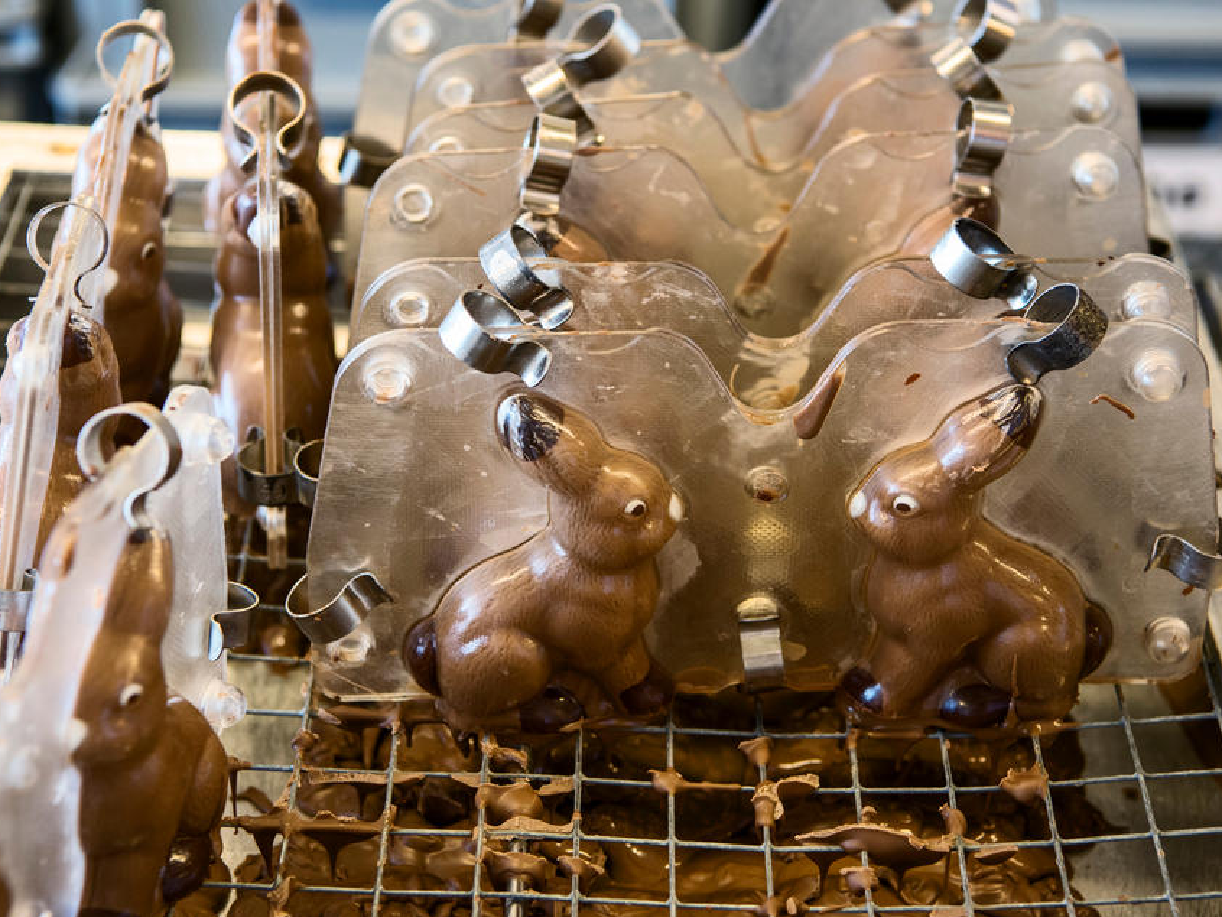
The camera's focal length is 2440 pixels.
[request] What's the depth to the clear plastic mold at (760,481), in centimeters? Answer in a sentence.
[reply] Seen from the camera, the clear plastic mold at (760,481) lies at a depth of 65.6 centimetres.
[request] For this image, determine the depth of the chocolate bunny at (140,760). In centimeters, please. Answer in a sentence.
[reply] The distance between the lens and the chocolate bunny at (140,760) is 57.5 centimetres.
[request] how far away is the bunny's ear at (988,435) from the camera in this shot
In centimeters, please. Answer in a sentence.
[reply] In this image, the depth of the bunny's ear at (988,435) is roughly 62.3 centimetres.
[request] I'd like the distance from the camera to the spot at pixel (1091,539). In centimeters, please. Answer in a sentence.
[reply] The distance between the lens and the spot at pixel (1091,539) is 66.8 centimetres.
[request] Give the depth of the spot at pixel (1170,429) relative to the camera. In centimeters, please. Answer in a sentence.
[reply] The range from the camera to the spot at pixel (1170,429) is 65.7 centimetres.
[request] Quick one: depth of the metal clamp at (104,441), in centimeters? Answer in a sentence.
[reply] Along the camera's viewing axis, the metal clamp at (104,441) is 59.5 centimetres out.
